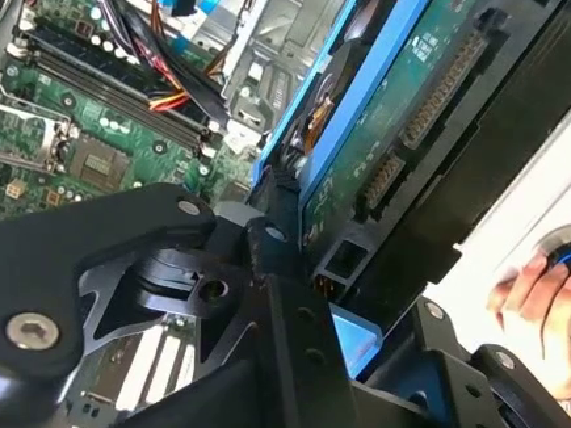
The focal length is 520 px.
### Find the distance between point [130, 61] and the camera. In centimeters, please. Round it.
Approximately 38 centimeters

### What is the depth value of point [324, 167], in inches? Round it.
Approximately 6 inches

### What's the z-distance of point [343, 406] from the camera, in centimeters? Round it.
Approximately 7 centimeters

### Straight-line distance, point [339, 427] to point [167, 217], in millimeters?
Approximately 55 millimeters

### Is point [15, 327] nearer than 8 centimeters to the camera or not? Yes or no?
Yes

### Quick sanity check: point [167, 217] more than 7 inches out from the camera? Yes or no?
No

